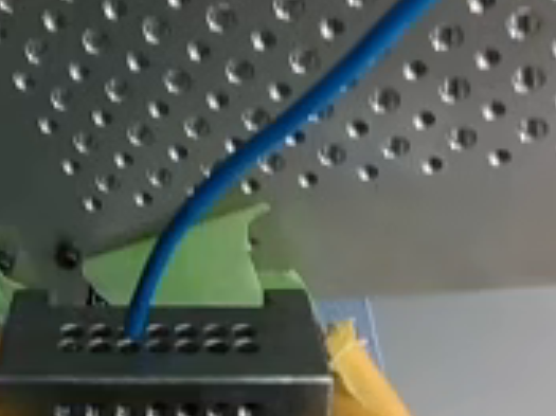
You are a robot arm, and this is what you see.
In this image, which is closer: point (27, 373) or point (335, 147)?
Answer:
Point (27, 373).
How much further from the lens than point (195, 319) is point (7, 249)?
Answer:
About 25.2 cm.
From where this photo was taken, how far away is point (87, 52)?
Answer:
About 29.4 cm.
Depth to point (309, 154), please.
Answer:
About 32.2 cm.
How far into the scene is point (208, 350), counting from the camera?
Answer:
About 11.7 cm.
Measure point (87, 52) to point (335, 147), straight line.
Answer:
About 8.8 cm.
